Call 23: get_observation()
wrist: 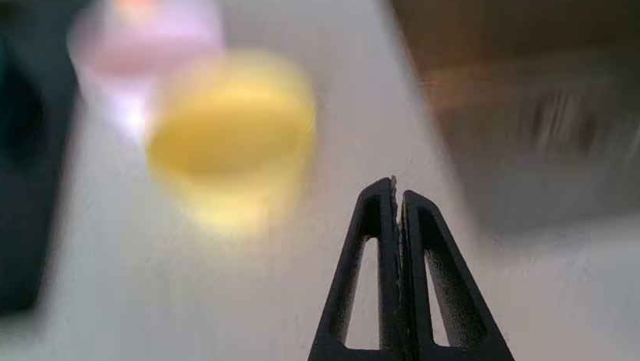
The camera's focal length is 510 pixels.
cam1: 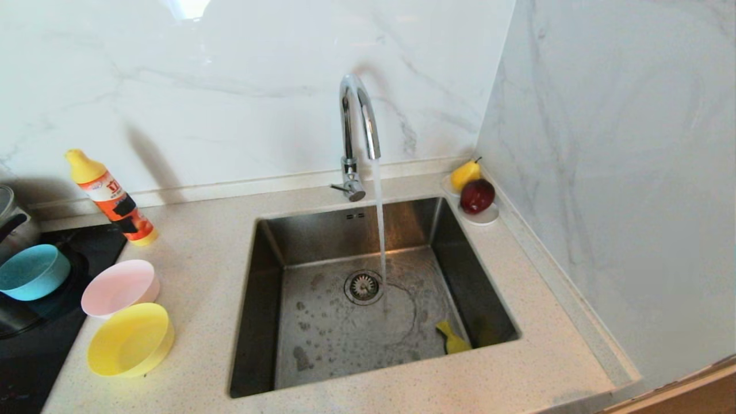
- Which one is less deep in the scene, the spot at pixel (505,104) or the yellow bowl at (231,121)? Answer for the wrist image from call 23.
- the yellow bowl at (231,121)
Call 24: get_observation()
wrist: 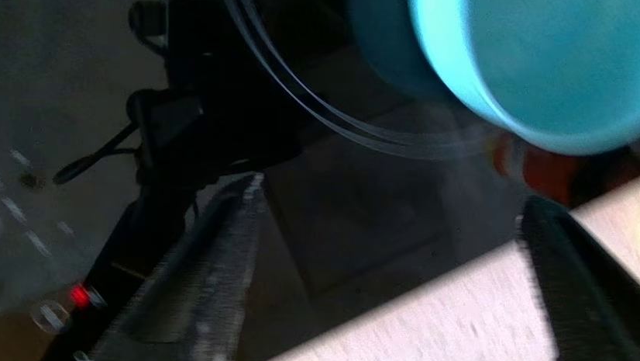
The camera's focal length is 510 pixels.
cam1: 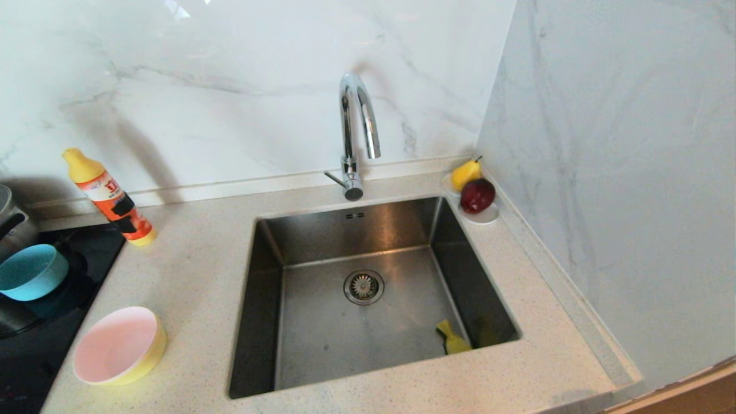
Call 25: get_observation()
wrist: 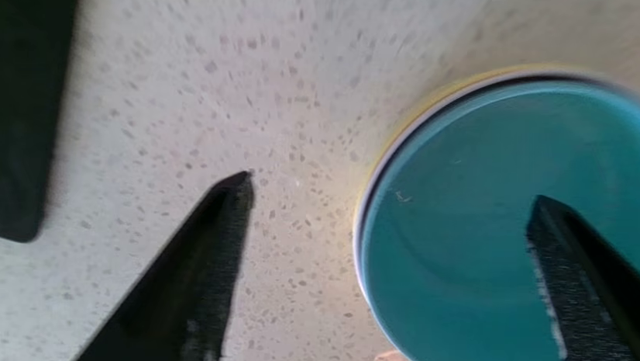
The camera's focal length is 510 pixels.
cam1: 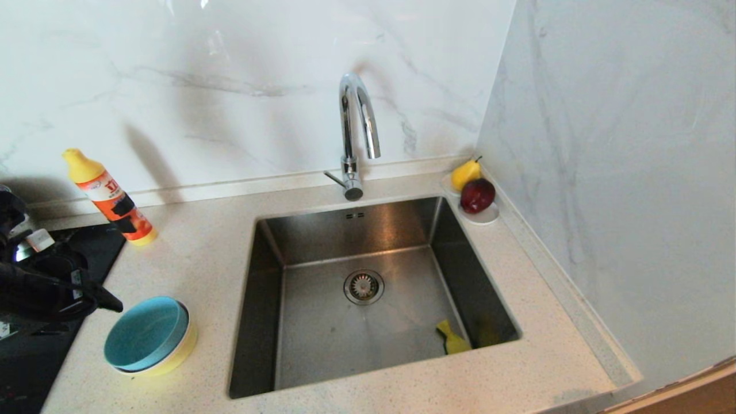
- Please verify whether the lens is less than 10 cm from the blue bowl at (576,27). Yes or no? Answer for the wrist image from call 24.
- no
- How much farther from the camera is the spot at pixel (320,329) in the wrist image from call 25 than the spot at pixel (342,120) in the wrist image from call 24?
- 4.6 cm
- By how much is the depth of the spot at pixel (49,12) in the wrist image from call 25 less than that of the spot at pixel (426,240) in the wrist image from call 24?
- 4.4 cm
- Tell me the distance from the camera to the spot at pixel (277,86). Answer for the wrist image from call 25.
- 21.5 cm
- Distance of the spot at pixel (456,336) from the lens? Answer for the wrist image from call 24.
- 26.9 cm
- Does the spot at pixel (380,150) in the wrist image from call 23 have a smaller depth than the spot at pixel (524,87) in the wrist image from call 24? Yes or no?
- no
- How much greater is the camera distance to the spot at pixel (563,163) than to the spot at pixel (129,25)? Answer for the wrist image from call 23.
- 20.9 cm
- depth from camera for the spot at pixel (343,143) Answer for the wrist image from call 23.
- 37.0 cm
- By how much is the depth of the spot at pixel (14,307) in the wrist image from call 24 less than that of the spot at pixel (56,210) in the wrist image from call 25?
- 3.2 cm
